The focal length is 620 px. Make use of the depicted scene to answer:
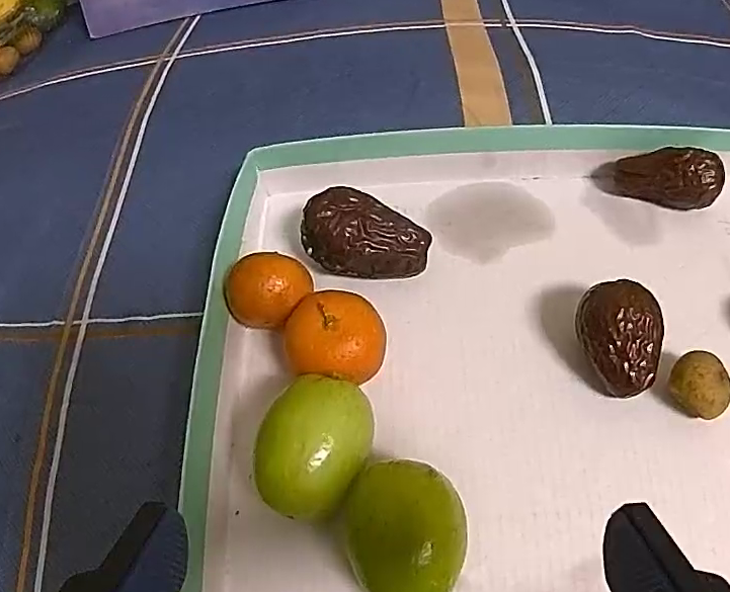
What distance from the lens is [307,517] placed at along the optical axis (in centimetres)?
19.5

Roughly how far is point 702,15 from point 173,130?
390 mm

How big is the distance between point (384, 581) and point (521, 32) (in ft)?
1.123

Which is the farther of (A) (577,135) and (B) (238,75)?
(B) (238,75)

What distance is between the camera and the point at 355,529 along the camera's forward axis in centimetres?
18.5

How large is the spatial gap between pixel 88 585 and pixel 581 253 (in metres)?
0.242

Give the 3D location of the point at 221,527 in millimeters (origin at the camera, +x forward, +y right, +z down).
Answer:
(212, -53, 84)

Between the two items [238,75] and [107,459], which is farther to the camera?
[238,75]

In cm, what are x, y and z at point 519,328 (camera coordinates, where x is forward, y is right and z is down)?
(24.9, 6.3, 1.3)

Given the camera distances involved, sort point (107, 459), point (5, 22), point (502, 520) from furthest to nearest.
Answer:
1. point (5, 22)
2. point (107, 459)
3. point (502, 520)

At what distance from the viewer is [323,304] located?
22.8 centimetres

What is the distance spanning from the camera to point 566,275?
26.1cm

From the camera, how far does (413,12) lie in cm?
40.6

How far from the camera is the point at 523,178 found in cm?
29.8

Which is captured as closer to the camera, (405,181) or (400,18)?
(405,181)

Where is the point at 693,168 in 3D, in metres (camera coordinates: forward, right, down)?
(0.257, 0.152, -0.062)

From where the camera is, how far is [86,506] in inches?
8.88

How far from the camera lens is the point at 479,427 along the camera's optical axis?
0.225 metres

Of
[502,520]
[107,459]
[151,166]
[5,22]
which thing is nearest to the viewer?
[502,520]

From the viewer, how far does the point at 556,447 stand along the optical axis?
216mm

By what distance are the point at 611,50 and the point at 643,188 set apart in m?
0.142

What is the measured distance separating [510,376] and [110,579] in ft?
0.600

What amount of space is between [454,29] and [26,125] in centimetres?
30.7
